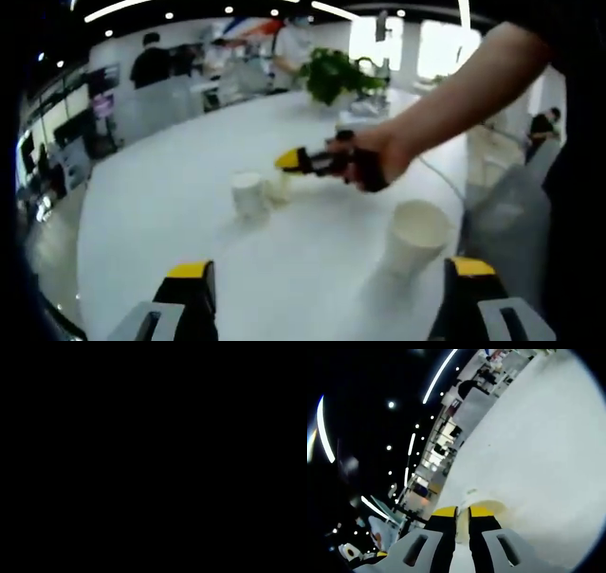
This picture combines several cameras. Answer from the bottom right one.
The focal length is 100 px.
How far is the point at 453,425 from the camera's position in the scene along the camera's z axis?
5.00 meters

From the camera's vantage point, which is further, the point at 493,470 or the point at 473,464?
the point at 473,464

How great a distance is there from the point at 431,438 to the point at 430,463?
138.1 centimetres

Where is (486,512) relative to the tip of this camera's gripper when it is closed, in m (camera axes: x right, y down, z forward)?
(0.015, -0.002, -0.035)

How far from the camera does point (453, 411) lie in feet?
8.56

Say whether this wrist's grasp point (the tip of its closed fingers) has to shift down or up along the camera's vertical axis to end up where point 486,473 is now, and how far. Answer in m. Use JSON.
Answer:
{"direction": "up", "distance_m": 0.026}

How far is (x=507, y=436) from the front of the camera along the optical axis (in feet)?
0.82

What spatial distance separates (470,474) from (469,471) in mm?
39

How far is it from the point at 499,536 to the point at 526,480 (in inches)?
3.94

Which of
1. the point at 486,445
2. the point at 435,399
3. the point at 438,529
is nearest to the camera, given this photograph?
the point at 438,529

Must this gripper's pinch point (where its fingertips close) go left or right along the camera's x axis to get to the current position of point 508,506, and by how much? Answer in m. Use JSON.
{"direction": "right", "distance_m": 0.061}

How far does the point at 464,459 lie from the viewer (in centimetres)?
59.5

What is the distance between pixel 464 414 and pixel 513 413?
0.69 m

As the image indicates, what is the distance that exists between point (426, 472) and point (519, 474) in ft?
17.26

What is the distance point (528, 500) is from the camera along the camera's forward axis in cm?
10.2

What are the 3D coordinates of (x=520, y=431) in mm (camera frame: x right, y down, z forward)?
(139, -73, 198)

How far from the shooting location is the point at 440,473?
4916 millimetres

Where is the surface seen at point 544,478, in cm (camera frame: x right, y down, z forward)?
(10.7, 2.0, 9.4)

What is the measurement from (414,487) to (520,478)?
18.658ft

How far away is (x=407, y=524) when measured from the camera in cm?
45.7

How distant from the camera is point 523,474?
13.6 cm

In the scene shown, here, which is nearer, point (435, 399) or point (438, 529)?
point (438, 529)

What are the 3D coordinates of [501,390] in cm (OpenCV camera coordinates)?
(96.5, -175.6, 177.1)

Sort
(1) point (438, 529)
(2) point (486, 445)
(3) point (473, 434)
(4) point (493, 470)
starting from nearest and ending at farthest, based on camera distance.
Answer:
(1) point (438, 529) < (4) point (493, 470) < (2) point (486, 445) < (3) point (473, 434)

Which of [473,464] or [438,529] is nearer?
[438,529]

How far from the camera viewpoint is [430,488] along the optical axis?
4657mm

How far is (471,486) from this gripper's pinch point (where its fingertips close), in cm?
17.1
